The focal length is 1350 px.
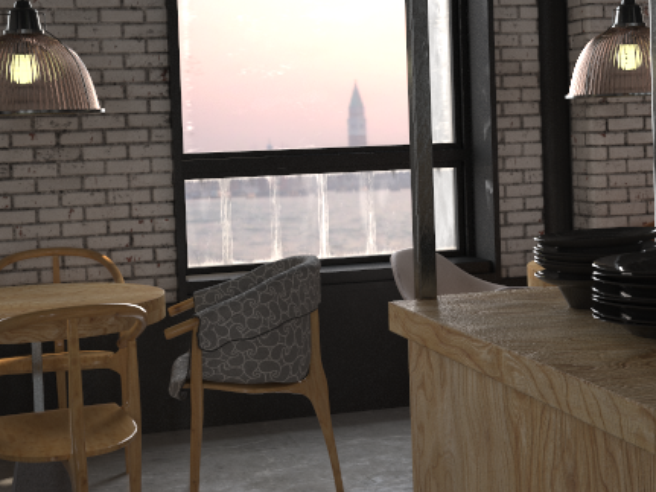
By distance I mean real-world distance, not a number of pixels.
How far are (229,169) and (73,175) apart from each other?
0.78m

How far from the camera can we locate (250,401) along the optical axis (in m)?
6.46

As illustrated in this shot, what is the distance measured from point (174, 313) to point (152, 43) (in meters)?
1.49

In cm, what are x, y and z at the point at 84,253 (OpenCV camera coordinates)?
(-106, 3, 600)

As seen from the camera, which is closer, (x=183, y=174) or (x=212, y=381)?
(x=212, y=381)

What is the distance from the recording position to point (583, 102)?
21.5ft

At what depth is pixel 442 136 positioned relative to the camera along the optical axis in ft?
22.8

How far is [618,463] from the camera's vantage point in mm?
1911

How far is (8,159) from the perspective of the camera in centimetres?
612

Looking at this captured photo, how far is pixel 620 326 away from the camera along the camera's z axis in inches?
93.5

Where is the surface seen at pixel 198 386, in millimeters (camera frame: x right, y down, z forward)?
(-451, 489, 4821)

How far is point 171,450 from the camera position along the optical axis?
601cm

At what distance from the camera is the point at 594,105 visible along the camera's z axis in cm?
646

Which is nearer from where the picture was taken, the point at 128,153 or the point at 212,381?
the point at 212,381

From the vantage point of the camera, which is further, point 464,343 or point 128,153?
point 128,153

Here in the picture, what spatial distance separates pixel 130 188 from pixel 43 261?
51 centimetres

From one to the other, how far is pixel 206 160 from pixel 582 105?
186 centimetres

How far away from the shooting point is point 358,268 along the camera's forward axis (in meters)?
6.60

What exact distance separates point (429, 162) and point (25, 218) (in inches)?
146

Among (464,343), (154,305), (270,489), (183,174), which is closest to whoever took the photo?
(464,343)

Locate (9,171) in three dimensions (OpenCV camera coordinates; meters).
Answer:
(-1.42, -0.34, 6.13)

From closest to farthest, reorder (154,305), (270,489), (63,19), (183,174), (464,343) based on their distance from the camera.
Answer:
(464,343) → (154,305) → (270,489) → (63,19) → (183,174)

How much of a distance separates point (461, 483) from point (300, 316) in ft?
7.91
